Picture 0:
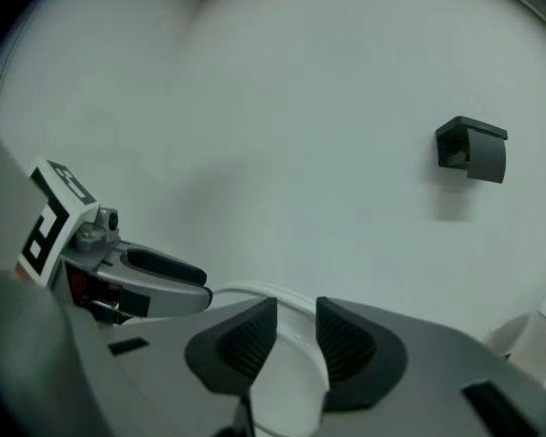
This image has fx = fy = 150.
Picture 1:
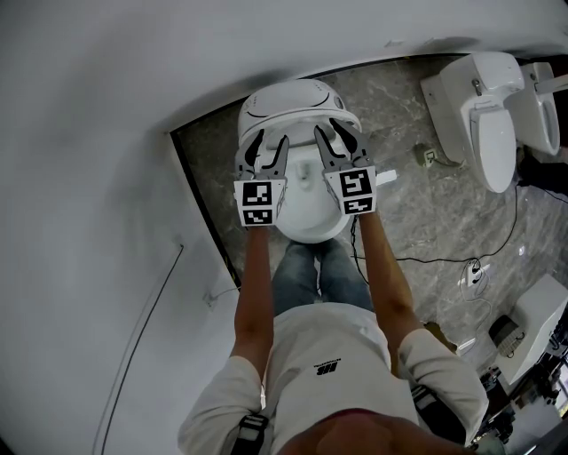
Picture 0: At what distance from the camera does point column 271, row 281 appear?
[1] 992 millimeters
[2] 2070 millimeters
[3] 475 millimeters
[3]

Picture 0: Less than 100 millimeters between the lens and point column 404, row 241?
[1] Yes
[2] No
[2]

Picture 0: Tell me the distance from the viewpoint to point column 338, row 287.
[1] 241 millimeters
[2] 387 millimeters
[2]

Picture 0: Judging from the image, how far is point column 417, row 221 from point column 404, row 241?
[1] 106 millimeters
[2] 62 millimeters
[2]

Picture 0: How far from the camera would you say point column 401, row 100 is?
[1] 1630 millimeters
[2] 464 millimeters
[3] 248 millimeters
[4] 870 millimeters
[3]

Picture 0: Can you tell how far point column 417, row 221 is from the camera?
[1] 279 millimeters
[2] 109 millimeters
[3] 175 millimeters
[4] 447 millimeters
[1]

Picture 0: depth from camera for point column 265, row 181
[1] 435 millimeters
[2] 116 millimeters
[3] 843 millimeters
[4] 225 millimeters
[1]

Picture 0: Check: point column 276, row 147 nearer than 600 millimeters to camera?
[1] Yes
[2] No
[1]

